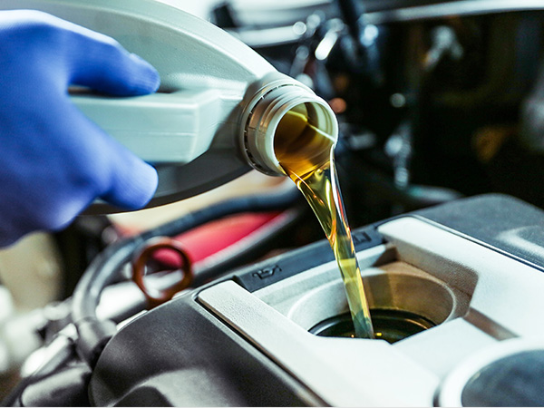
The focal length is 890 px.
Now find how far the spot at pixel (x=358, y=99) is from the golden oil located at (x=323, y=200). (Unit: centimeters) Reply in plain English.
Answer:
approx 35.0 centimeters
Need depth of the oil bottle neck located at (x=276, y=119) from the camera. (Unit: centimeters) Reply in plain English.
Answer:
39.7 centimeters or so.
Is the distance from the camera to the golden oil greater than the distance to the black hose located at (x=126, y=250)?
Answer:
no
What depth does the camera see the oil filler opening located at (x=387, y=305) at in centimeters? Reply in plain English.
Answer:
The camera is 46.3 centimeters from the oil filler opening located at (x=387, y=305).
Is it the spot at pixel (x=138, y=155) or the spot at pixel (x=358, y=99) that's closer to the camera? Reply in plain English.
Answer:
The spot at pixel (x=138, y=155), I think.
